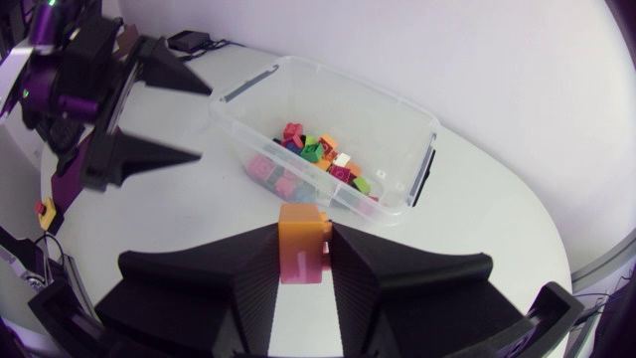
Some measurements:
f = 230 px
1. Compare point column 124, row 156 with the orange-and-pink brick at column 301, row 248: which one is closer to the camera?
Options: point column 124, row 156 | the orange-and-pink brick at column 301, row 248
the orange-and-pink brick at column 301, row 248
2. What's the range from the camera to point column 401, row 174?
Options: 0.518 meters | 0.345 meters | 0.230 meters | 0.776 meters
0.345 meters
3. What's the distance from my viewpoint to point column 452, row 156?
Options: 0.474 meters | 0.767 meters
0.474 meters
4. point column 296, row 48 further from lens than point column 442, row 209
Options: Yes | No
Yes
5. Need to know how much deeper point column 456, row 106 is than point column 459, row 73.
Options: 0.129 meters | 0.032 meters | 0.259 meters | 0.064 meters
0.064 meters
